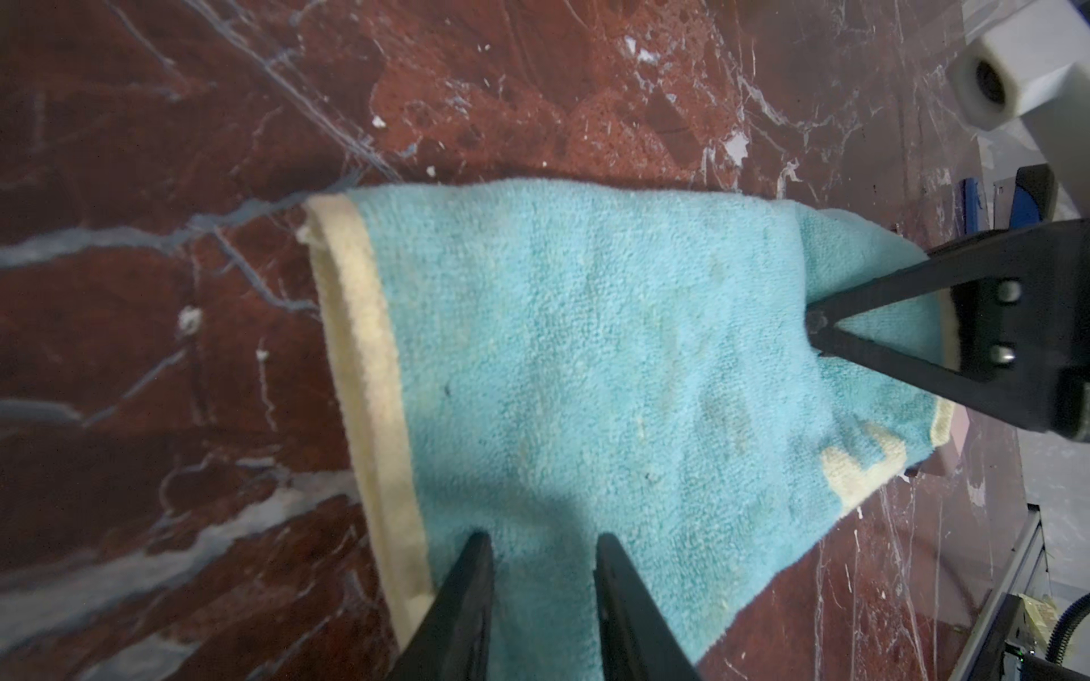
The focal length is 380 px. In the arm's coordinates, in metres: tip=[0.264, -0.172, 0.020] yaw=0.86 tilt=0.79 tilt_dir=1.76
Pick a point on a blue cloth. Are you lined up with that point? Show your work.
Blue cloth: at (622, 395)
Where the gripper would land, going straight down: (536, 557)
Offset right in the picture ≈ 0.029 m
Offset up in the picture ≈ 0.037 m
Picture right, in the arm's axes = (cos(yaw), sin(yaw)) = (cos(0.86), sin(0.86)) = (0.652, 0.758)
Picture up, in the arm's axes = (-sin(yaw), cos(yaw)) = (-0.758, 0.652)
Move = offset right · picture right + offset up · picture up = 0.029 · (0.652, 0.758) + 0.037 · (-0.758, 0.652) = (-0.009, 0.046) m
Target = tip + move = (0.264, -0.172) + (-0.009, 0.046) = (0.255, -0.126) m
Distance to move = √((-0.009)² + 0.046²) = 0.047 m
Lined up (within 0.02 m)? 0.047 ≥ 0.02, so no
